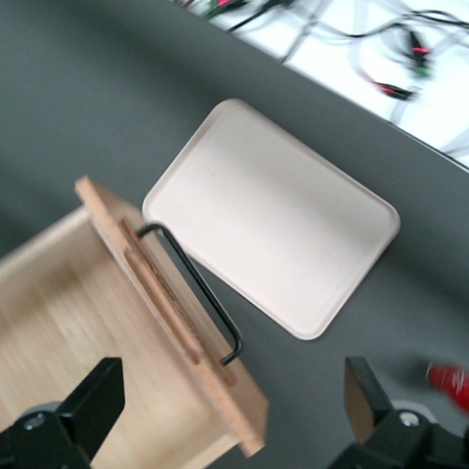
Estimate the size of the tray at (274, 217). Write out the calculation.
Real size: about 38.3 cm
Edge pixels: (183, 148), (359, 283)
Apparent size = sqrt((359 - 183)^2 + (283 - 148)^2) = 222 px
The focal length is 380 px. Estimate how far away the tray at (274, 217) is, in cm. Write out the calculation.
Depth = focal length * real size / apparent size = 380 * 38.3 / 222 = 65.6 cm
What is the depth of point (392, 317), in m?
0.61
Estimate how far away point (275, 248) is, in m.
0.64
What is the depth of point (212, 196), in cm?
65.6
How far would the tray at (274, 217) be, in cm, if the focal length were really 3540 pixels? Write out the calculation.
Depth = focal length * real size / apparent size = 3540 * 38.3 / 222 = 610.7 cm
